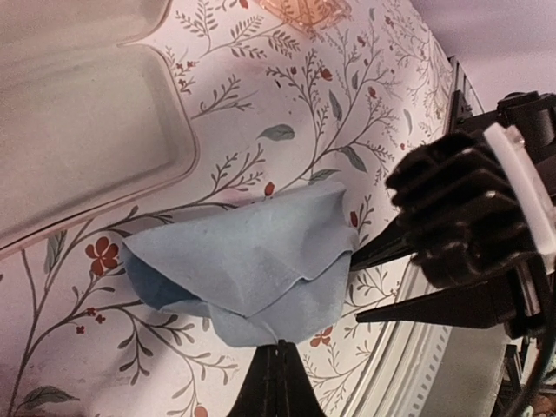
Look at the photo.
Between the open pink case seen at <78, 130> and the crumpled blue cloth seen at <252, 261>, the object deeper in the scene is the crumpled blue cloth.
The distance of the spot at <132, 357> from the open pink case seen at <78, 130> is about 10.2 centimetres.
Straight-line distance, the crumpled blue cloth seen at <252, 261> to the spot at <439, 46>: 47.1 centimetres.
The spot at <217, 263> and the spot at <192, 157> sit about 5.2 centimetres from each other.
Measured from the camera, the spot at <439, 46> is 39.0 centimetres away.
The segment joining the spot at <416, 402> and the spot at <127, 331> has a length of 27.2 centimetres.
